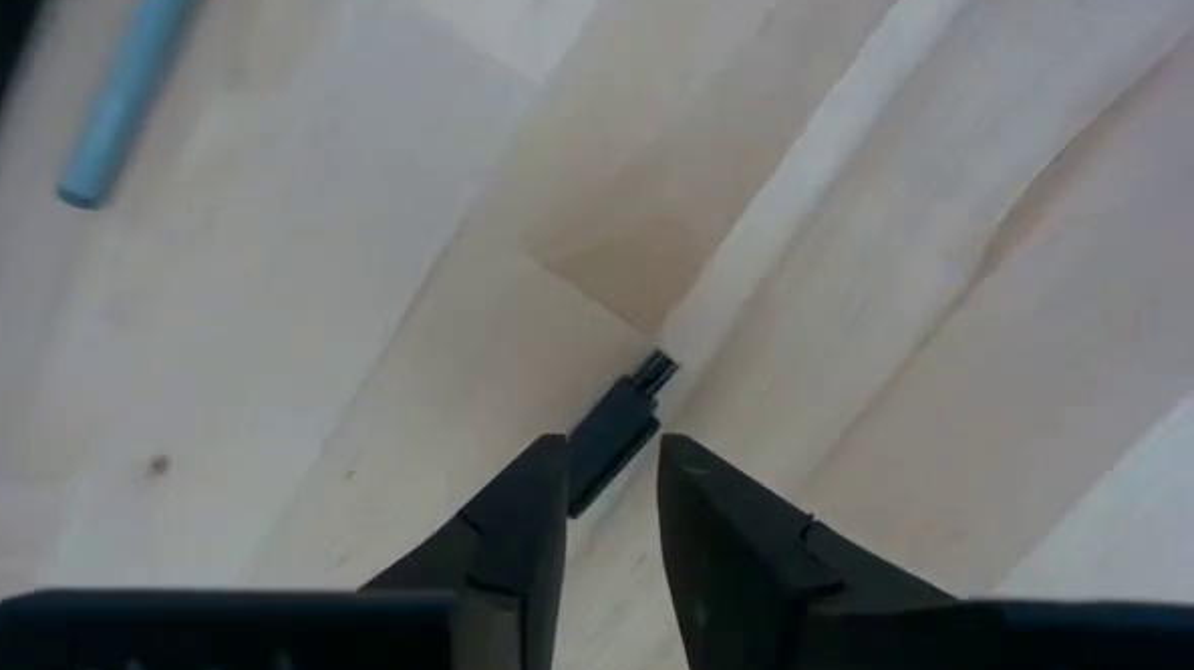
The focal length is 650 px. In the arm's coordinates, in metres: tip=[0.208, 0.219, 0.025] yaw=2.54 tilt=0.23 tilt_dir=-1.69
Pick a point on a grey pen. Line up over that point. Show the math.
Grey pen: pixel (162, 17)
Going straight down, the gripper lands at: (618, 424)
Gap right in the picture ≈ -0.094 m
Gap up in the picture ≈ 0.085 m
Picture right, in the arm's axes = (cos(yaw), sin(yaw)) = (cos(2.54), sin(2.54)) = (-0.824, 0.566)
Picture up, in the arm's axes = (-sin(yaw), cos(yaw)) = (-0.566, -0.824)
Move = gap right × picture right + gap up × picture up = -0.094 × (-0.824, 0.566) + 0.085 × (-0.566, -0.824) = (0.029, -0.123) m
Target = tip + move = (0.208, 0.219) + (0.029, -0.123) = (0.237, 0.096) m
Length of the move = √(0.029² + (-0.123)²) = 0.126 m
Lined up before moving (within 0.02 m)? 0.126 ≥ 0.02, so no
